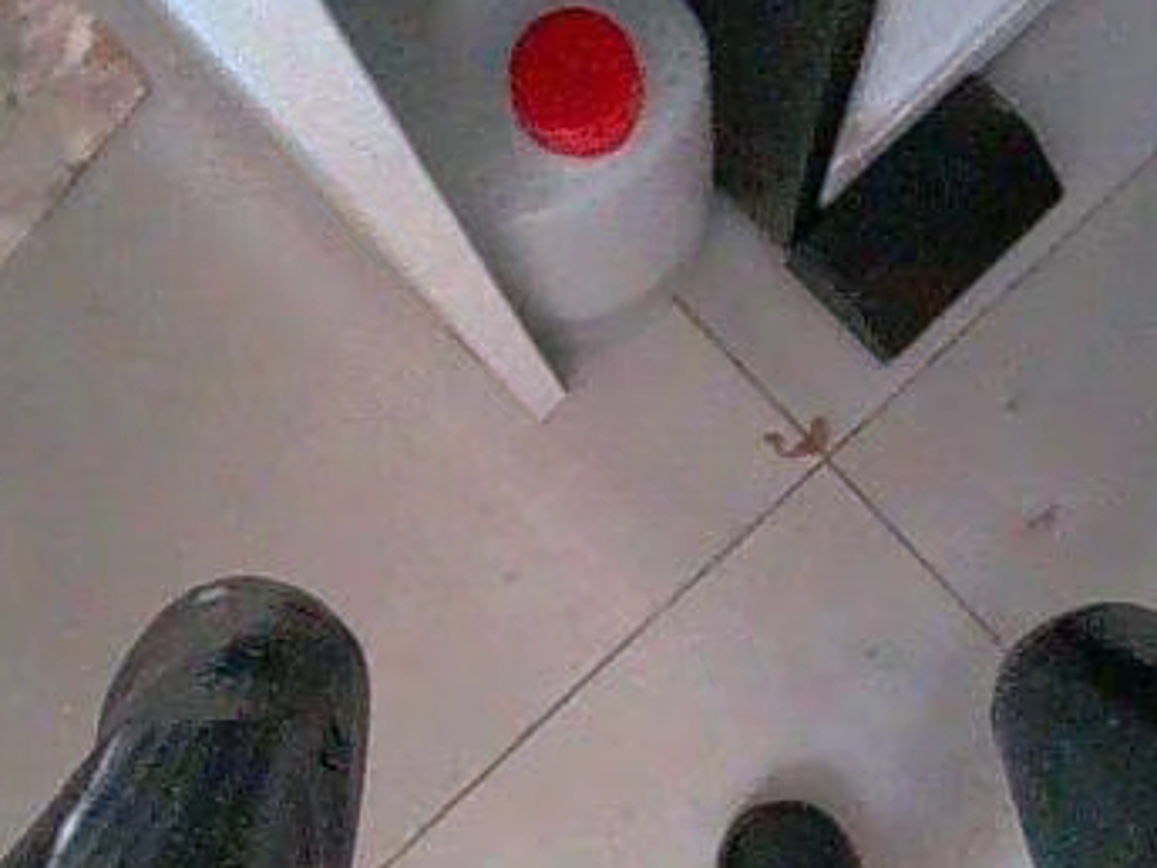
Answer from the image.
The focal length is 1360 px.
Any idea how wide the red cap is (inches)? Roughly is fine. 2 inches.
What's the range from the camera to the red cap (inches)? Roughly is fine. 18 inches.
